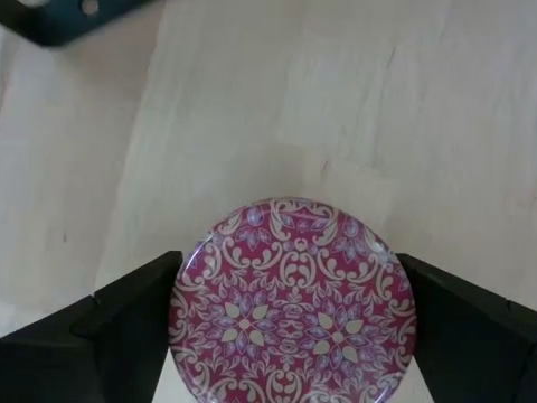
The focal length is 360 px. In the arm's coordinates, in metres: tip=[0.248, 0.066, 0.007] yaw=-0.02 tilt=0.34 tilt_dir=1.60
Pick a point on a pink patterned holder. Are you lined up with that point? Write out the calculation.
Pink patterned holder: at (290, 301)
Going straight down, the gripper lands at: (285, 268)
Gap right in the image ≈ -0.001 m
Gap up in the image ≈ -0.003 m
Image right, in the arm's axes = (cos(yaw), sin(yaw)) = (cos(-0.02), sin(-0.02)) = (1.000, -0.020)
Image up, in the arm's axes = (-sin(yaw), cos(yaw)) = (0.020, 1.000)
Move = gap right * image right + gap up * image up = -0.001 * (1.000, -0.020) + (-0.003) * (0.020, 1.000) = (-0.001, -0.003) m
Goal = tip + move = (0.248, 0.066) + (-0.001, -0.003) = (0.247, 0.063) m
Length of the move = sqrt((-0.001)^2 + (-0.003)^2) = 0.003 m
Lined up (within 0.02 m)? 0.003 < 0.02, so yes
